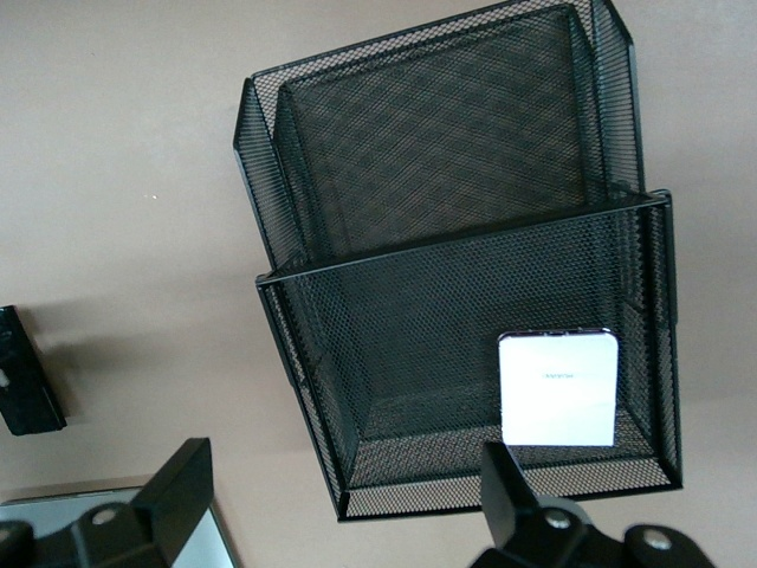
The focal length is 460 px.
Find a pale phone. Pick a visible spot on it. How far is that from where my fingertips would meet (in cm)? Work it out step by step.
Where the fingertips would meet: at (351, 452), depth: about 16.4 cm
Pale phone: at (558, 375), depth: about 29.9 cm
Forward = object depth - fingertip depth = 29.9 - 16.4 = 13.5 cm
Right of the fingertips: about 12.7 cm
Down from the fingertips: about -0.1 cm
Straight-line distance = sqrt(forward^2 + right^2 + down^2) = sqrt(13.5^2 + 12.7^2 + (-0.1)^2) = 18.5 cm
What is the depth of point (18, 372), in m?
0.522
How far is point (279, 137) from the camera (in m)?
0.367
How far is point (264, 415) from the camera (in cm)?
51.3
